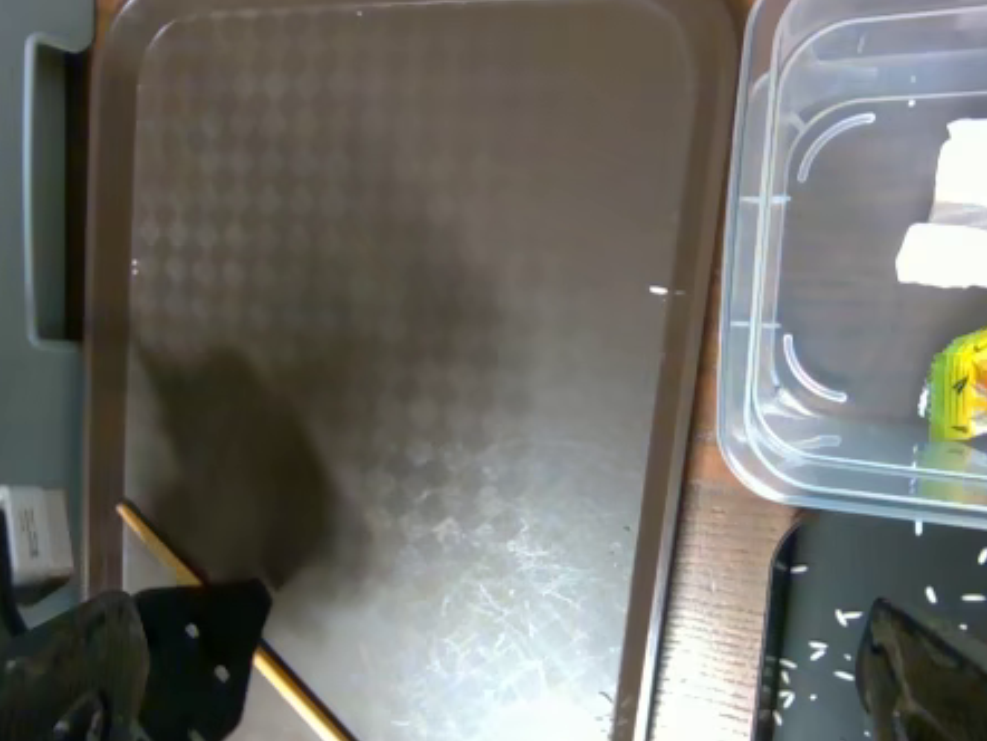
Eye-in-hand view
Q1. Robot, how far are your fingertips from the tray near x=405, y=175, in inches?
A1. around 10.1 inches

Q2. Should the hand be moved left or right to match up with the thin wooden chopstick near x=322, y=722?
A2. left

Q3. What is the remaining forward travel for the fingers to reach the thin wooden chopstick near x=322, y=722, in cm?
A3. around 18.4 centimetres

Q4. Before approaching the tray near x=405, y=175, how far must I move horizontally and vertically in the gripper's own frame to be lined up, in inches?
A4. 1.5 inches left; 1.1 inches up

